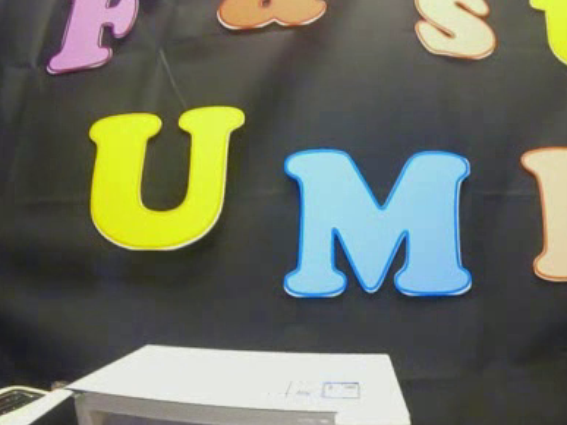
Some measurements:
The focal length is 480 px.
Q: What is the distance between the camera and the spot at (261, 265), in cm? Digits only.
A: 85.1
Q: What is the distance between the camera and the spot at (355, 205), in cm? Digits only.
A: 85.5
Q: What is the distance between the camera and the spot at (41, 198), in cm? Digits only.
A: 90.6
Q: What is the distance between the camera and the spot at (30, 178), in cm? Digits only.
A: 91.7
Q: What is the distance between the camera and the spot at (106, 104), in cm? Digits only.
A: 93.6
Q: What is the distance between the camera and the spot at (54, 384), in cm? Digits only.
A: 84.1
